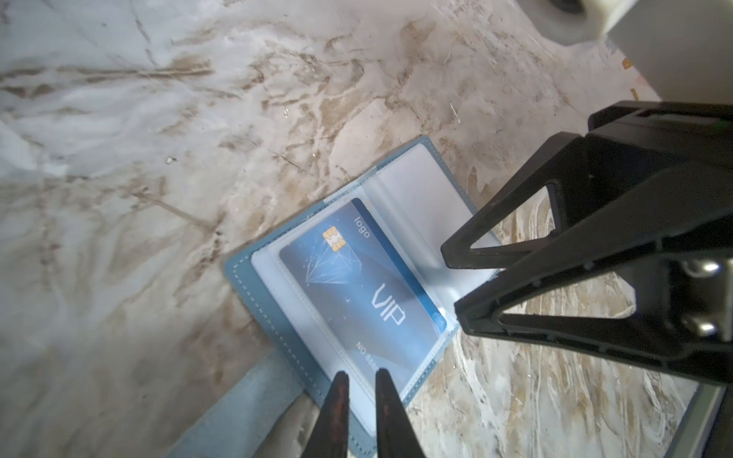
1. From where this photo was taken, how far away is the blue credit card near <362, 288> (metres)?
0.131 m
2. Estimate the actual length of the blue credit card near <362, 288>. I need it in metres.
0.085 m
